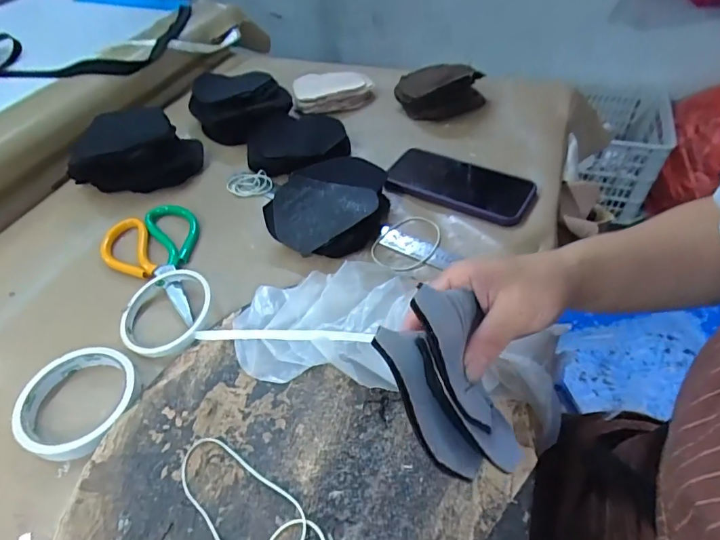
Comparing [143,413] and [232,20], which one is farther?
[232,20]

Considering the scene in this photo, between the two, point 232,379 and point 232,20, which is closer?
point 232,379

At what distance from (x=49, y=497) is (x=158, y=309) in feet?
0.544

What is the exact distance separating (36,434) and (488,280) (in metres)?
0.355

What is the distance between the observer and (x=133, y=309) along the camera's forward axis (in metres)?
0.418

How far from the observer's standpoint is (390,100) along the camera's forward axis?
2.166 ft

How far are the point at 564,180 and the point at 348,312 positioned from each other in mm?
334

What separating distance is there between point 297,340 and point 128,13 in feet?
1.816

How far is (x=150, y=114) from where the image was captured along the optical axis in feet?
1.689

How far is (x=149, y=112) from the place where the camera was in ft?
1.685

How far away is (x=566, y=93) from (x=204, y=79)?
492 millimetres

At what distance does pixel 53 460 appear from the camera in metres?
0.338

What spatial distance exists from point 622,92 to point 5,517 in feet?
5.261

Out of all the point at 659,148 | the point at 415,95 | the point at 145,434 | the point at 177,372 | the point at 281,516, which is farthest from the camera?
the point at 659,148

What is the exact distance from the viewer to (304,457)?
0.321 metres

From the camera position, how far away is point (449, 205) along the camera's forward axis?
1.660 ft

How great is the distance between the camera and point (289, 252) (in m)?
0.468

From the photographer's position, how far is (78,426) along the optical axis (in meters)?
0.355

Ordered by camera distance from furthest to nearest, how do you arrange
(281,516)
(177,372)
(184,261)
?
(184,261) > (177,372) > (281,516)

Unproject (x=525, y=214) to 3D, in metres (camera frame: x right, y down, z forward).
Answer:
(0.177, -0.059, 0.488)

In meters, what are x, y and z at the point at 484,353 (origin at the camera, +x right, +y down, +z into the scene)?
(0.078, 0.052, 0.285)

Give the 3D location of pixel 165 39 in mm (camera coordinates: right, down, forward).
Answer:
(-250, -296, 588)
